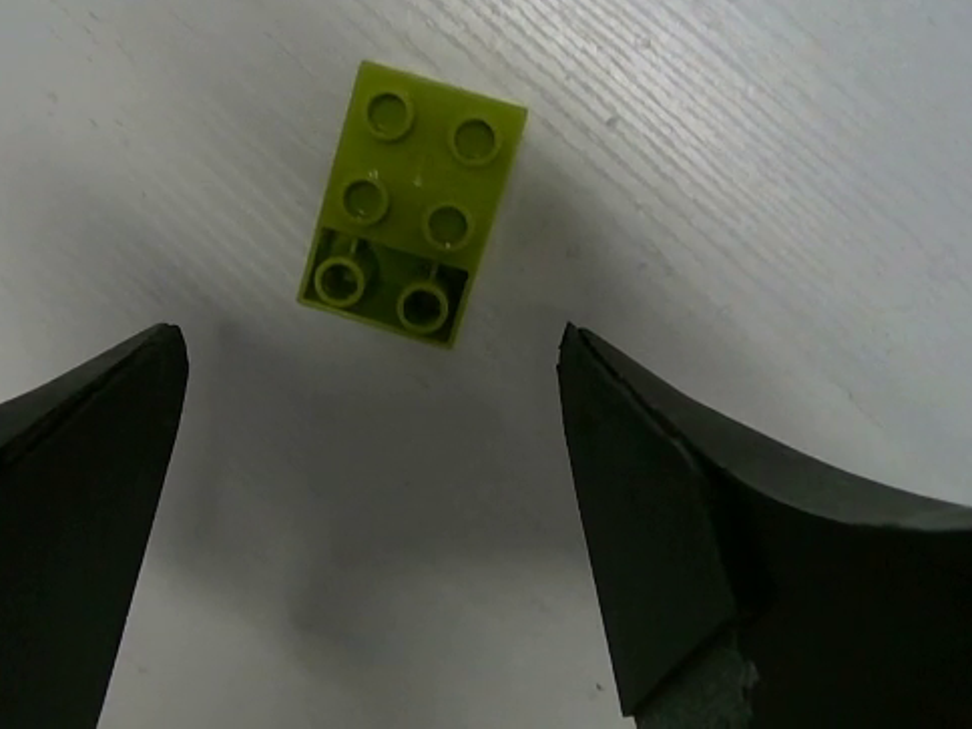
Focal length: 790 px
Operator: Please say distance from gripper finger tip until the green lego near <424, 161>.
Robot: 4 centimetres.
